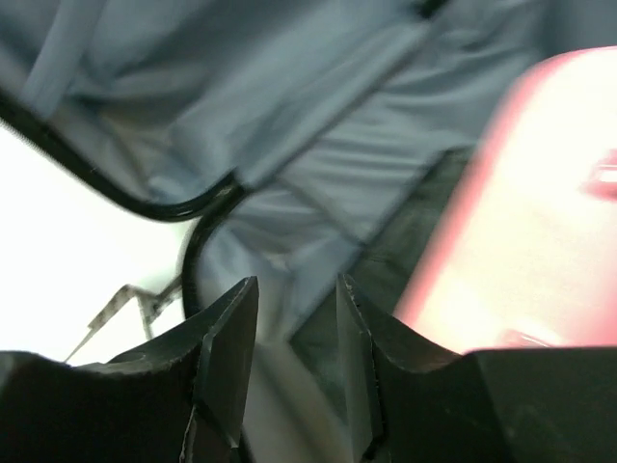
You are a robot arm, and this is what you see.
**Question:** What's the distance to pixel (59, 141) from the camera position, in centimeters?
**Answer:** Approximately 32.9 centimeters

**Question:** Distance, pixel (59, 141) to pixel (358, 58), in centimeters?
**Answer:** Approximately 27.5 centimeters

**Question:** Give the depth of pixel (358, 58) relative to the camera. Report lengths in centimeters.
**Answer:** Approximately 34.6 centimeters

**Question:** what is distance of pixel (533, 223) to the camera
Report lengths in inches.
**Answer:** Approximately 6.2 inches

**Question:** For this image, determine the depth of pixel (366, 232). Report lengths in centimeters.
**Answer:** Approximately 36.8 centimeters

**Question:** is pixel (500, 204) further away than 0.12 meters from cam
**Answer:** Yes

